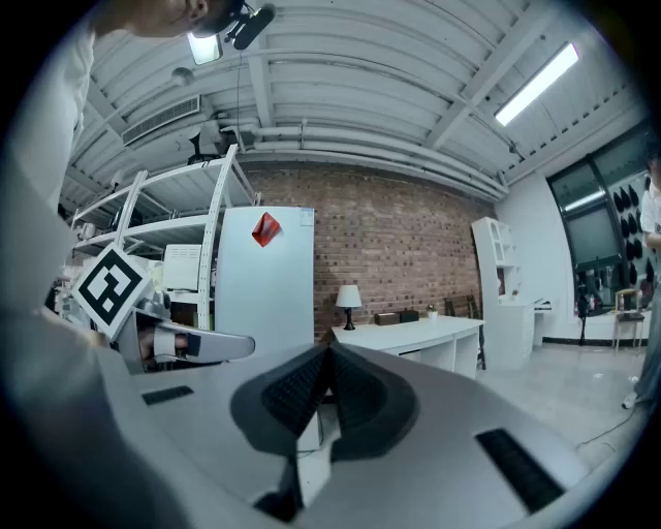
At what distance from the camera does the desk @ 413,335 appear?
That's 92.6 centimeters.
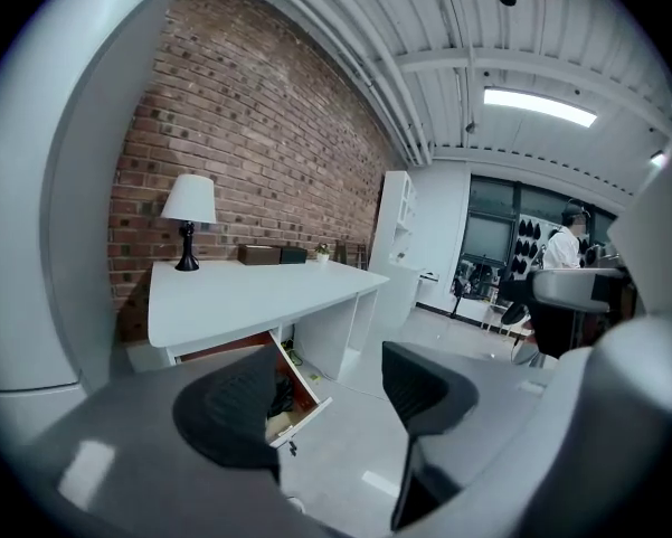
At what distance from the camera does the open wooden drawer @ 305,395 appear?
That's 42.4 centimeters.
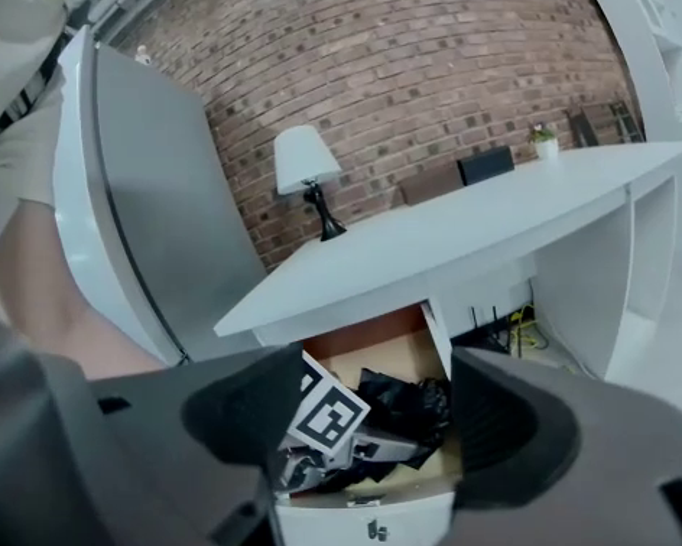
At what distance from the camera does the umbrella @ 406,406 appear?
That's 31.3 centimeters.
